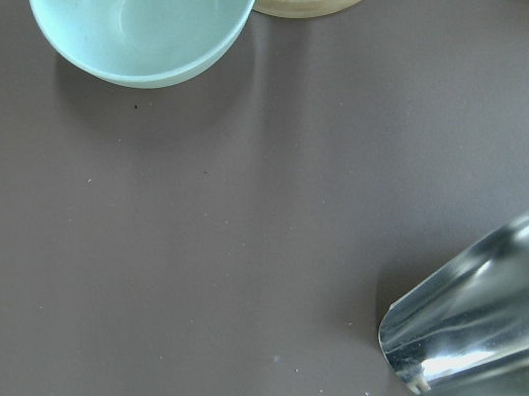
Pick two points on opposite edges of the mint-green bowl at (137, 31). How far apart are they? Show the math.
True span ≈ 11.2 cm
Opposite edges: (42, 32), (240, 32)
Span in pixels = 240 - 42 = 198 px
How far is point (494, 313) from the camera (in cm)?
26.4
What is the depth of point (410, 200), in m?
0.292
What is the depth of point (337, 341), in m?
0.290
